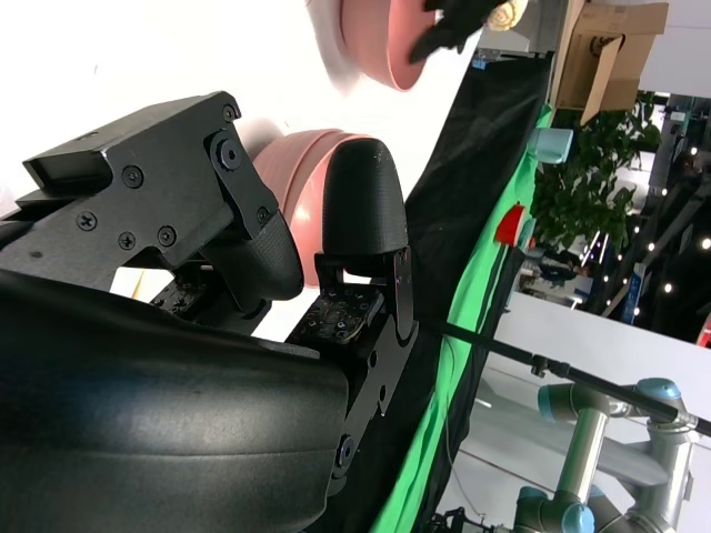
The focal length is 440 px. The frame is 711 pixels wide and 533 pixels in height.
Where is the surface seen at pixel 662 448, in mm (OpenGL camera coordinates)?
(1040, -611, -1480)

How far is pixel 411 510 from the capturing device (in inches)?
36.90

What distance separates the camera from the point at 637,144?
11.543 ft

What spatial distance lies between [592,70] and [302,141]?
1.890 m

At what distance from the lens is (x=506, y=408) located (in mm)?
1730

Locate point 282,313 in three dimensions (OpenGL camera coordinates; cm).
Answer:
(-7.3, -4.3, -42.6)

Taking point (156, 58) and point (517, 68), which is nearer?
point (156, 58)

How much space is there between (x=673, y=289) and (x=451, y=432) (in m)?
5.370

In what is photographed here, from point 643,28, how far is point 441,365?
5.426 ft

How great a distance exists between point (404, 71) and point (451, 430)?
1012 millimetres

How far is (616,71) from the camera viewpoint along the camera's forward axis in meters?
1.850

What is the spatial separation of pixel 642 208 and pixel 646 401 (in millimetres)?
5254

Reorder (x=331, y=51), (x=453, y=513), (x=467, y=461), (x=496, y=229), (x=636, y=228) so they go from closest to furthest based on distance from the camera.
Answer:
(x=331, y=51), (x=496, y=229), (x=453, y=513), (x=467, y=461), (x=636, y=228)

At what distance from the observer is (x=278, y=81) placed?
1.063ft

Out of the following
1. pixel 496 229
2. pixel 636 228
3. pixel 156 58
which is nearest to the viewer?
pixel 156 58

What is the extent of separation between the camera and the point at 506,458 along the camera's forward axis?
80.85 inches

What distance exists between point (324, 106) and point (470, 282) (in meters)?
0.624

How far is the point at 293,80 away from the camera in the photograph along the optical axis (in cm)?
34.2

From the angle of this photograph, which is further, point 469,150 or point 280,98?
point 469,150

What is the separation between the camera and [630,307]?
5297mm

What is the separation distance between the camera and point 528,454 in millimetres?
2039

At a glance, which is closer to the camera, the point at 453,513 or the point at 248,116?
the point at 248,116

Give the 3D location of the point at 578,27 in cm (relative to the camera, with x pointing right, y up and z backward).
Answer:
(87.2, 96.2, -171.8)
